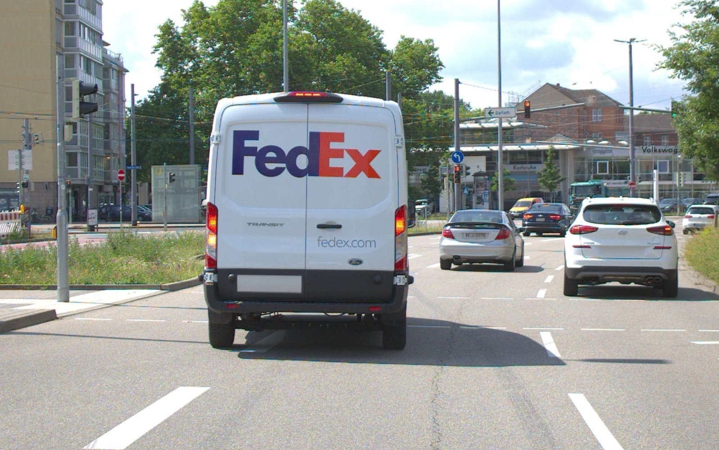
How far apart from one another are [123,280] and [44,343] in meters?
10.2

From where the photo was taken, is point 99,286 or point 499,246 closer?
point 99,286

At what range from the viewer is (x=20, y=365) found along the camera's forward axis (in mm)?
14034

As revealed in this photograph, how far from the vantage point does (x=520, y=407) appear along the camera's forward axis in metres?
11.5

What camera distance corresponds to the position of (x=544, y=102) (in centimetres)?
7304

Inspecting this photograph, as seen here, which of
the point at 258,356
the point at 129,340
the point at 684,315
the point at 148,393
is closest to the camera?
the point at 148,393

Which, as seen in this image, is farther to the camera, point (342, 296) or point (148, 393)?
point (342, 296)

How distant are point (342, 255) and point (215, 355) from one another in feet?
5.80

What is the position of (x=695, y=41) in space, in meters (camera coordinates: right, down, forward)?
(6.37, -3.44, 29.19)

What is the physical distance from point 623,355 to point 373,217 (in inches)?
124

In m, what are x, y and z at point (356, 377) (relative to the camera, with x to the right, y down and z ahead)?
(-0.03, 1.31, 13.35)

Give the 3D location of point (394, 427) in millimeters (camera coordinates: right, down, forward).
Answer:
(237, 1354, 10426)

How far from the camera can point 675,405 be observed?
11.7 meters

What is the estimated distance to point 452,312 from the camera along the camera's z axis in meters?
21.5

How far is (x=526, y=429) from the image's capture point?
1049cm

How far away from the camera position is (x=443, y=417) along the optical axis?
1102 cm

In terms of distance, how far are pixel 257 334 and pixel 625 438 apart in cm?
600

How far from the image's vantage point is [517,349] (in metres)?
16.2

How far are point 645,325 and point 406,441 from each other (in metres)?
10.2

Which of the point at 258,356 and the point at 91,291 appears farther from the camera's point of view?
the point at 91,291

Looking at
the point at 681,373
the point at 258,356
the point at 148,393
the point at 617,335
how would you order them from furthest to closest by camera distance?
the point at 617,335
the point at 258,356
the point at 681,373
the point at 148,393

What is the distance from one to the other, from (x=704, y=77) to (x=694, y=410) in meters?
19.2

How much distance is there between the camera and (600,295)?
26024 mm
